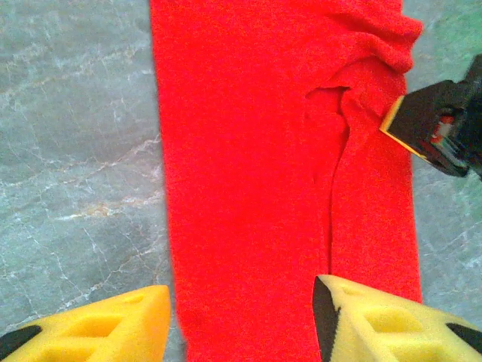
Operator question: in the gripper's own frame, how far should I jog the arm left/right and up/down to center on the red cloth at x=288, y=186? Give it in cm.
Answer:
3.9 cm to the right, then 3.7 cm down
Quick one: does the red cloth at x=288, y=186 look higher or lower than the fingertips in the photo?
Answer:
higher
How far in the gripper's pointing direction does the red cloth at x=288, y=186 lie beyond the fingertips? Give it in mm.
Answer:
148 mm
